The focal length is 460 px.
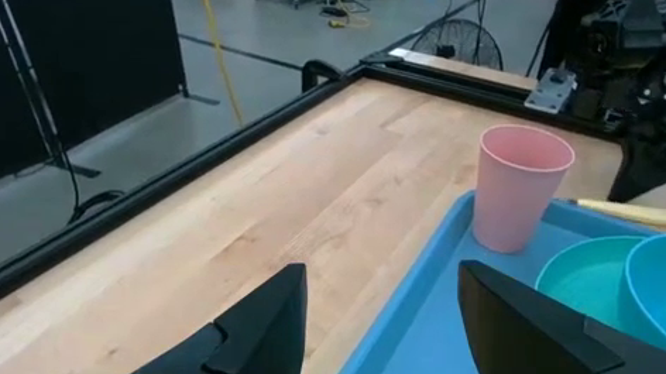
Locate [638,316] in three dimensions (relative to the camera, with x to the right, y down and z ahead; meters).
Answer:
(0.217, 0.092, 0.317)

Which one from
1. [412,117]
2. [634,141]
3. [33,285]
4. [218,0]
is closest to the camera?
[33,285]

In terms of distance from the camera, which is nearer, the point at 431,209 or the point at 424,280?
the point at 424,280

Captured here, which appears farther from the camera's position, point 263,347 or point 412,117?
point 412,117

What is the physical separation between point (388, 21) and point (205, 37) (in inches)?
64.98

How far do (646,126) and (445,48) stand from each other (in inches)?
67.54

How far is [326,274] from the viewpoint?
0.429m

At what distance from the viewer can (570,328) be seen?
2.74 inches

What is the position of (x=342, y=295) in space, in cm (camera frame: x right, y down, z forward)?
(0.8, 9.8, 40.8)

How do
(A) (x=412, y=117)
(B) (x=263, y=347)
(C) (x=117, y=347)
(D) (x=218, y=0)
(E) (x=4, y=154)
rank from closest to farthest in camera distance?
(B) (x=263, y=347), (C) (x=117, y=347), (A) (x=412, y=117), (E) (x=4, y=154), (D) (x=218, y=0)

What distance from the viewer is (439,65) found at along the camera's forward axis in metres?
0.859

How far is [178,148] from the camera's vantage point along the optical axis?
2.317m

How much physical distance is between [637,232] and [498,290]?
465 mm

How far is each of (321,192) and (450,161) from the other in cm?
18.5

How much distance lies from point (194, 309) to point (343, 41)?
3592mm

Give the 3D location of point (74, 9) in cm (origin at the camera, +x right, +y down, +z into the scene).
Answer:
(-116.7, -80.2, 206.8)

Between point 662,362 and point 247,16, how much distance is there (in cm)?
457.4

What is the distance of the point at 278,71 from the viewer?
3.205 metres

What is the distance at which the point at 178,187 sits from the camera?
1.747 ft

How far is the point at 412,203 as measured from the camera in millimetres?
523

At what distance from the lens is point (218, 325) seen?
2.89 inches

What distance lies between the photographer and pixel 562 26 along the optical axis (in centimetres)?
104.5

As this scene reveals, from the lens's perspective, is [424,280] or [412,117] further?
[412,117]
